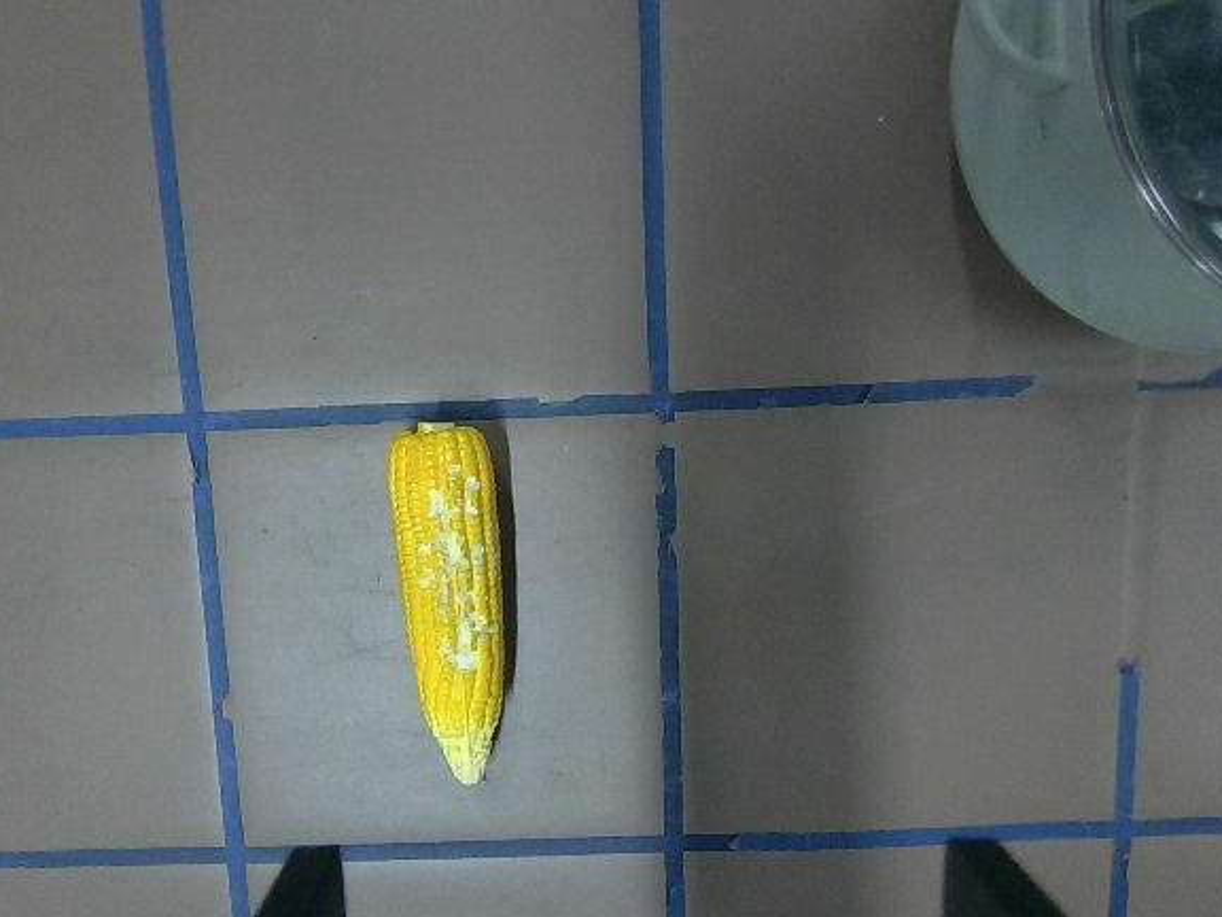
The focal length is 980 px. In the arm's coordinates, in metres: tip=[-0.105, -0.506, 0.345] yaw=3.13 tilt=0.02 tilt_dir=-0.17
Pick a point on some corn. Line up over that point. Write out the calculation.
Corn: pixel (442, 493)
Going straight down, the gripper lands at: (602, 551)
Error right in the image ≈ -0.074 m
Error up in the image ≈ 0.035 m
Image right, in the arm's axes = (cos(yaw), sin(yaw)) = (cos(3.13), sin(3.13)) = (-1.000, 0.012)
Image up, in the arm's axes = (-sin(yaw), cos(yaw)) = (-0.012, -1.000)
Move = error right × image right + error up × image up = -0.074 × (-1.000, 0.012) + 0.035 × (-0.012, -1.000) = (0.074, -0.036) m
Goal = tip + move = (-0.105, -0.506) + (0.074, -0.036) = (-0.031, -0.542) m
Length of the move = √(0.074² + (-0.036)²) = 0.082 m
Lined up before the move (within 0.02 m)? 0.082 ≥ 0.02, so no
